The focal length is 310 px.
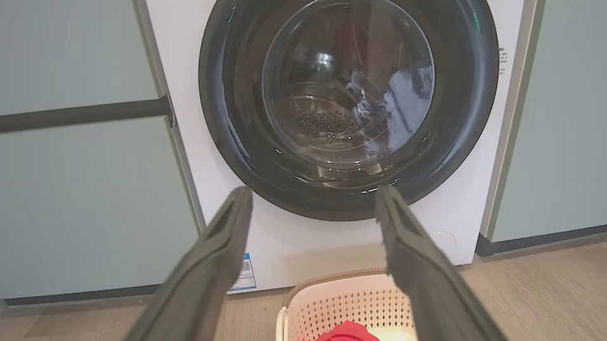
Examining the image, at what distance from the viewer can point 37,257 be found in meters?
0.678

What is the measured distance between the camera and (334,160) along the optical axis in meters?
0.606

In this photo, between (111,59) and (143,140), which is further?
(143,140)

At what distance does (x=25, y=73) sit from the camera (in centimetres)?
50.1

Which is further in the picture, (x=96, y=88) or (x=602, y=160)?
(x=602, y=160)

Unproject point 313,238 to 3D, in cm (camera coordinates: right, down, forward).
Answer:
(2.1, 14.3, 67.8)

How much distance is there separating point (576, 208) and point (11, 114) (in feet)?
3.790

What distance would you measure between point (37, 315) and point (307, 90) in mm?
877

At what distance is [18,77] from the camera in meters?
0.503

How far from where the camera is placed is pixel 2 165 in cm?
57.5

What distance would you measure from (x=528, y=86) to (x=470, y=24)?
192 mm

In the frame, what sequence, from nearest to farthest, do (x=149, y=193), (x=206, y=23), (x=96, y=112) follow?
(x=206, y=23) < (x=96, y=112) < (x=149, y=193)

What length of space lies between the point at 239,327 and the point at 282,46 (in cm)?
58.4

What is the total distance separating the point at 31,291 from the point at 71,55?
0.562 meters

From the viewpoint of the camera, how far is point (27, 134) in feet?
1.803

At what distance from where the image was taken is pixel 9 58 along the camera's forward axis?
489mm

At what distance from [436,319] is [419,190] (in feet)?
1.800

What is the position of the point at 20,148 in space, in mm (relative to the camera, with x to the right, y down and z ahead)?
(-491, -38, 561)

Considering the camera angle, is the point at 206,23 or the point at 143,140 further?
the point at 143,140

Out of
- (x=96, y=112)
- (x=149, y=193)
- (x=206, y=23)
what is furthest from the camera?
(x=149, y=193)

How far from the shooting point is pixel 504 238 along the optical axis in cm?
72.0

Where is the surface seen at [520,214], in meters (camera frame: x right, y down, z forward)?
(0.494, 0.101, 0.687)

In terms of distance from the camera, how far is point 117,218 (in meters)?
0.639
